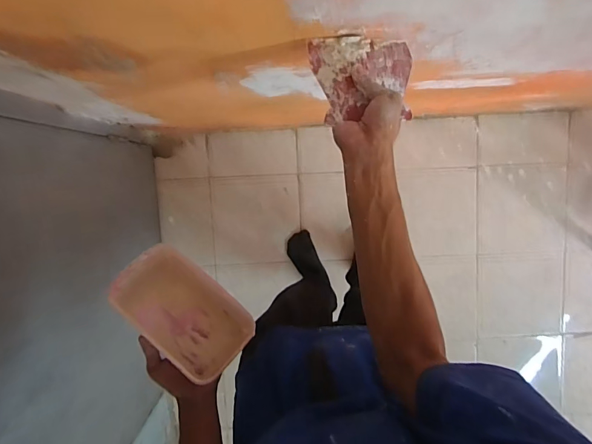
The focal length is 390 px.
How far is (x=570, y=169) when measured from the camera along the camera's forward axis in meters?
1.299

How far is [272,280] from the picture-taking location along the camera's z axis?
1301 millimetres

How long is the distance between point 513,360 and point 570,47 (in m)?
1.164

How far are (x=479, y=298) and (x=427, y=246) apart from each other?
265 millimetres

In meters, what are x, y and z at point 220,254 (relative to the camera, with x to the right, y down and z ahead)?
(-0.252, 0.107, 1.303)

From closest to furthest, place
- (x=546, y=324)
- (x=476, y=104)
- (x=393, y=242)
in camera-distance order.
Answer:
(x=393, y=242) < (x=476, y=104) < (x=546, y=324)

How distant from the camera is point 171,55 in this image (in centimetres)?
49.1

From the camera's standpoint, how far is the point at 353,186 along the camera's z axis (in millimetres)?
428

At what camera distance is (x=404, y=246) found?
42.0cm

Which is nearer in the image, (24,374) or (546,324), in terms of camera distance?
(24,374)

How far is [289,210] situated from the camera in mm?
1293

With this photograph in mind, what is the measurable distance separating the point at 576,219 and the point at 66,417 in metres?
1.550

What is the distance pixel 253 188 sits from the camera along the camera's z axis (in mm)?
1273

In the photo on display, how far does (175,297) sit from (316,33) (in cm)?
39.1

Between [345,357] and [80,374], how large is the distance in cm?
59.5

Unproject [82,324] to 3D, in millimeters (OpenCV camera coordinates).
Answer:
(-438, 210, 805)

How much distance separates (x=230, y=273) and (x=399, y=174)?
2.094ft

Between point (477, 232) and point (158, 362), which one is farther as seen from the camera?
point (477, 232)

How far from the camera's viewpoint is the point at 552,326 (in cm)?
136.3

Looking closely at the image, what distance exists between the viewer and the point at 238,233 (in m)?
1.291

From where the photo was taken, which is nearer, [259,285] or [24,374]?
[24,374]

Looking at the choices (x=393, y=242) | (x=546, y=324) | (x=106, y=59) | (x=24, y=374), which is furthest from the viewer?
(x=546, y=324)

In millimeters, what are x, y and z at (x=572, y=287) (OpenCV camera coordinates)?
(942, 222, 1342)
